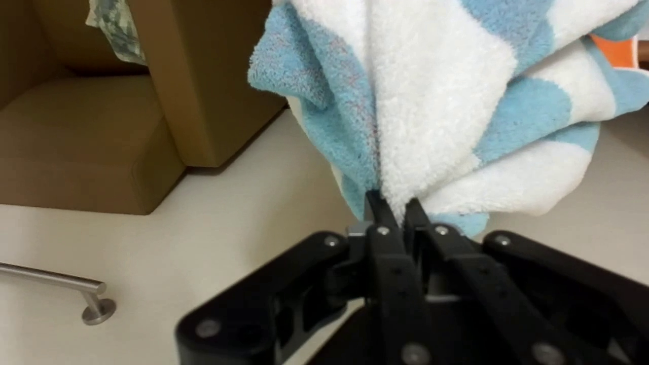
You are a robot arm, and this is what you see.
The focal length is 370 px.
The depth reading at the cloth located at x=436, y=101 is 15.1 cm.
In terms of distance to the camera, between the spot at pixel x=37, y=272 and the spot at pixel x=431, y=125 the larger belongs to the spot at pixel x=37, y=272.
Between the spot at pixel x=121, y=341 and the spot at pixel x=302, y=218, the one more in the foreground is the spot at pixel x=121, y=341.
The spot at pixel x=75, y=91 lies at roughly 107.9 cm from the camera.
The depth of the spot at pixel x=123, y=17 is 97.8 cm.
